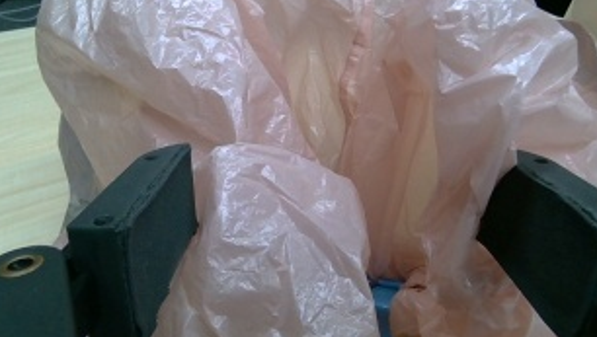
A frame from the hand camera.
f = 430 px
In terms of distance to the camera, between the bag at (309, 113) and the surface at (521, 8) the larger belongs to the bag at (309, 113).
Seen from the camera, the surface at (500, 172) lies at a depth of 9.1 cm.
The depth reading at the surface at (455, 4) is 9.9 cm.
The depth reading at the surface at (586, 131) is 10.8 cm.
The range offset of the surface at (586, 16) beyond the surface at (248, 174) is 9.1 cm.
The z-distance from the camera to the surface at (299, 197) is 9.4 cm.
